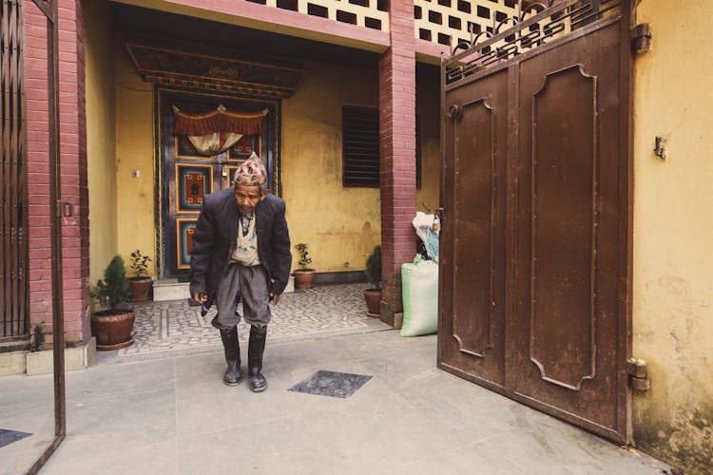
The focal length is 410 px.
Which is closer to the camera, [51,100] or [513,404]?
[51,100]

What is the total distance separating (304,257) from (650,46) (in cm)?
666

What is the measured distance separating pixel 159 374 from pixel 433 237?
321cm

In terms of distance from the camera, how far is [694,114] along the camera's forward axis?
2.14m

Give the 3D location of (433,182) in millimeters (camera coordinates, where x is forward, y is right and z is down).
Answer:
(9430, 1764, -1245)

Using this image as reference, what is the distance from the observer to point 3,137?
3469 mm

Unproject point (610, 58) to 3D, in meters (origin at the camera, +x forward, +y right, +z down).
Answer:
(2.44, 1.50, -1.06)

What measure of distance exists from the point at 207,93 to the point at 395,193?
446 centimetres

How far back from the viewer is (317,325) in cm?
517

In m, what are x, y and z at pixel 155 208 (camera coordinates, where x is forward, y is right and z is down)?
(7.24, -3.51, -0.51)

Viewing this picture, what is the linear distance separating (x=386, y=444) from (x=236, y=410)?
110 centimetres

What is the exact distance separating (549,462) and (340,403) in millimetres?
1378

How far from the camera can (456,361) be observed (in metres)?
3.52

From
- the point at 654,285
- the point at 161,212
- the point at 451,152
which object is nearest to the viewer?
the point at 654,285

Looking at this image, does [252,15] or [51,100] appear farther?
[252,15]

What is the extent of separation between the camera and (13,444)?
2.43 m

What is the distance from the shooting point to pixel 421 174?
927 centimetres

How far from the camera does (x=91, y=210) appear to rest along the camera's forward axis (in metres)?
4.93

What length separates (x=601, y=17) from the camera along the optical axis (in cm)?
271

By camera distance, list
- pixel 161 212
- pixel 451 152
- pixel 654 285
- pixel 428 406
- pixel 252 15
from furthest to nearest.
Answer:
pixel 161 212 → pixel 252 15 → pixel 451 152 → pixel 428 406 → pixel 654 285

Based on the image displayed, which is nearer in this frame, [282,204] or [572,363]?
[572,363]

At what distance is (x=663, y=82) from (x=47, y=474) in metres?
3.88

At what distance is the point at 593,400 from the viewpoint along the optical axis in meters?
2.54
